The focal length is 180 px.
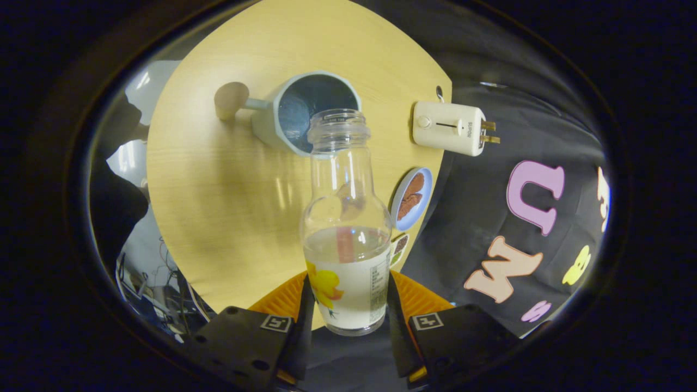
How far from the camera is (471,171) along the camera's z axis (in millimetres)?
695

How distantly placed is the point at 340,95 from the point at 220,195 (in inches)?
8.07

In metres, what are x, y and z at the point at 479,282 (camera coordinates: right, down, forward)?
(0.607, 0.434, 0.604)

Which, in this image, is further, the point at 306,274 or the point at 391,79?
the point at 391,79

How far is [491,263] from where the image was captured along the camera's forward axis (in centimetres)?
57.9

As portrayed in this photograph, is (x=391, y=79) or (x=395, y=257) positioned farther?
(x=395, y=257)

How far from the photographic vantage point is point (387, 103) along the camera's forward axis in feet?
1.058

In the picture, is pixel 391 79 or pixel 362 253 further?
pixel 391 79

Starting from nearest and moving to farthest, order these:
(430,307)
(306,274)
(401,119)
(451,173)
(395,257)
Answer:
(430,307) → (306,274) → (401,119) → (395,257) → (451,173)

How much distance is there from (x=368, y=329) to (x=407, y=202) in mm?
411

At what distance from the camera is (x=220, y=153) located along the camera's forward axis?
17.1cm

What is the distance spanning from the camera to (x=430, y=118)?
340 millimetres

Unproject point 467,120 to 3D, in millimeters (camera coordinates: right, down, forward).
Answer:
(246, -202, 282)

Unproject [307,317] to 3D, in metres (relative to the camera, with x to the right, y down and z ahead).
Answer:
(-0.027, 0.078, 0.082)

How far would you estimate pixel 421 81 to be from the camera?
1.161 feet

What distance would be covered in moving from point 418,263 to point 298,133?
91.3 centimetres

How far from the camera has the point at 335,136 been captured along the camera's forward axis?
9.9cm

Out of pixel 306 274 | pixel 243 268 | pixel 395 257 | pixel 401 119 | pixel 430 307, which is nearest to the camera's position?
pixel 430 307

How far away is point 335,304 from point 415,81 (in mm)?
539

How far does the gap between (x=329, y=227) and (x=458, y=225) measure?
823 millimetres

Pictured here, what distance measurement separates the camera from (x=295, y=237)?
304mm

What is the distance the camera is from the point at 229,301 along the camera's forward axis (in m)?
0.245

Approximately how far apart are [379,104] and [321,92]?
0.198 m
